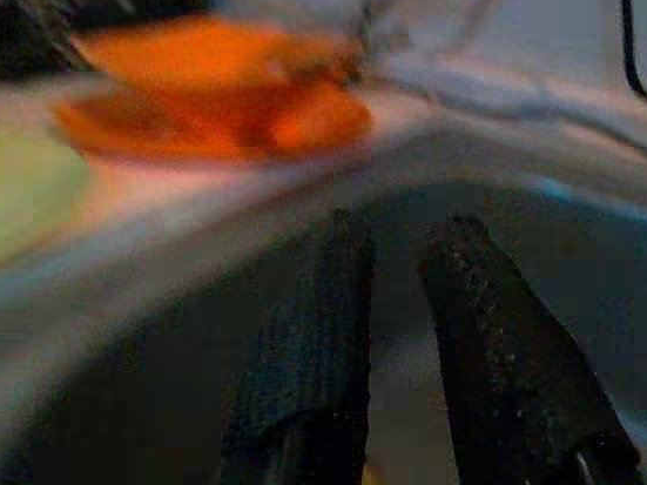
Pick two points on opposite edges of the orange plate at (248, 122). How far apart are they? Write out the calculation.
True size ≈ 20.7 cm
Edges: (63, 132), (369, 116)
Size in the image = √((369 - 63)² + (132 - 116)²) = 306 px
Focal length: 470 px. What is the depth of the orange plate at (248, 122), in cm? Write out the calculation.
Distance from the camera = focal length × true size / size in the image = 470 × 20.7 / 306 = 31.8 cm
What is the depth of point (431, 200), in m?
0.32
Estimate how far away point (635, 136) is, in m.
0.35
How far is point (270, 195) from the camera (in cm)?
28.6
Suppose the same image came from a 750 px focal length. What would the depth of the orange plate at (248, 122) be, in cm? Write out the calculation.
Distance from the camera = focal length × true size / size in the image = 750 × 20.7 / 306 = 50.7 cm
